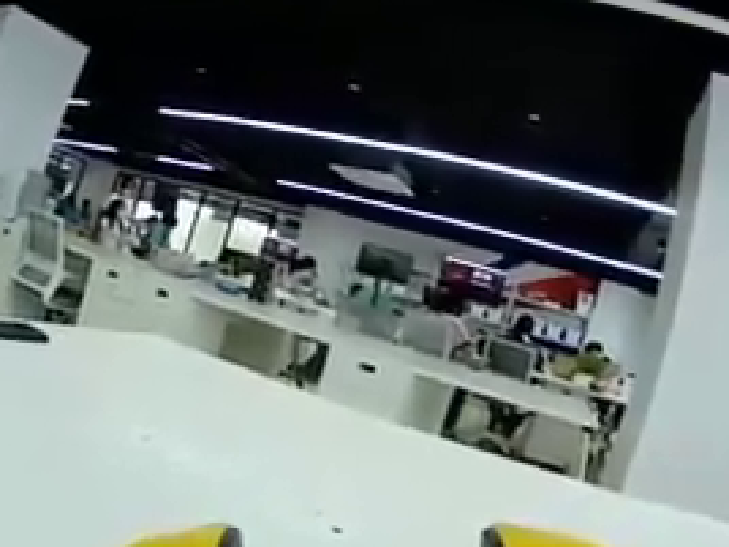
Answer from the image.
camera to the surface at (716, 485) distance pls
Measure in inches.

approx. 78.7 in

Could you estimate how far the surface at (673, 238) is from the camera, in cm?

approx. 257.7 cm

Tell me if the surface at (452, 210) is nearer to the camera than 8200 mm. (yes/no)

yes

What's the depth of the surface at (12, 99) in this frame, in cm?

approx. 376.4 cm

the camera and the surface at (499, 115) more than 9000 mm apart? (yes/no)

no

